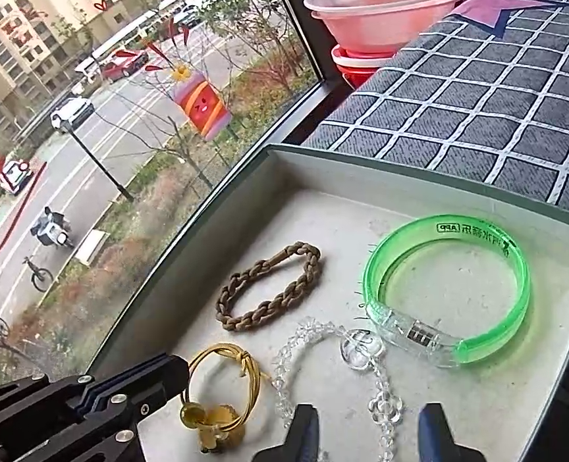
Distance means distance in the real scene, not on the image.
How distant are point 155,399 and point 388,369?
0.341 ft

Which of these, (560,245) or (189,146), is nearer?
(560,245)

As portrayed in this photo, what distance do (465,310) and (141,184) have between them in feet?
2.860

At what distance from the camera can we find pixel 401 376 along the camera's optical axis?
6.22 inches

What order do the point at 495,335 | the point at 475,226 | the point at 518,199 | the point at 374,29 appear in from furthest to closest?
the point at 374,29 > the point at 475,226 > the point at 518,199 > the point at 495,335

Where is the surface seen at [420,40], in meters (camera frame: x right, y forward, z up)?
(0.125, 0.365, 0.201)

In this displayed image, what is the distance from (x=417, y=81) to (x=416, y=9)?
611 millimetres

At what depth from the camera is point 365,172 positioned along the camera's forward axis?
0.723ft

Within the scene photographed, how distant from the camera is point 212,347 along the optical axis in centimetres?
20.4

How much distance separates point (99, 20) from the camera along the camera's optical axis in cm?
73.8

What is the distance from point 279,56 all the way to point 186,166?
0.420 metres

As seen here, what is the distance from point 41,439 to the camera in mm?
138

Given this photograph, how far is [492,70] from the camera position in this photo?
293mm

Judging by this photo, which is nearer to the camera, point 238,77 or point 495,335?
point 495,335

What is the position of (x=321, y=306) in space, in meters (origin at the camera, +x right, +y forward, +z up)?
(0.019, 0.200, -0.038)

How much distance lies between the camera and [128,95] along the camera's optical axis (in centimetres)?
83.6

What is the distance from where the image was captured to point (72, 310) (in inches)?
33.36

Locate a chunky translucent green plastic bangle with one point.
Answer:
[446, 295]
